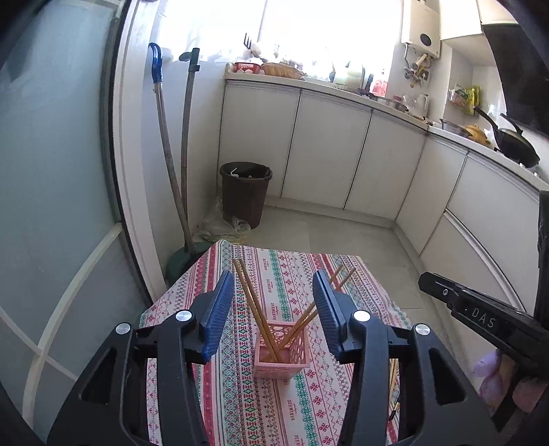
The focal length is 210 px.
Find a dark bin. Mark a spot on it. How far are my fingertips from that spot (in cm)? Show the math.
Where the fingertips would meet: at (274, 279), depth ≈ 13.1 cm
Dark bin: at (244, 192), depth ≈ 96.3 cm
Forward = object depth - fingertip depth = 96.3 - 13.1 = 83.2 cm
Right of the fingertips ≈ -13.6 cm
Down from the fingertips ≈ -17.9 cm
Total distance = √(forward² + right² + down²) = √(83.2² + (-13.6)² + (-17.9)²) = 86.2 cm
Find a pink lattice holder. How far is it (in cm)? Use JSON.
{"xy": [296, 353], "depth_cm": 29.9}
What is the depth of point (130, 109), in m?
0.237
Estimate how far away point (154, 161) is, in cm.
51.1
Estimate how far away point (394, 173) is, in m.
1.127
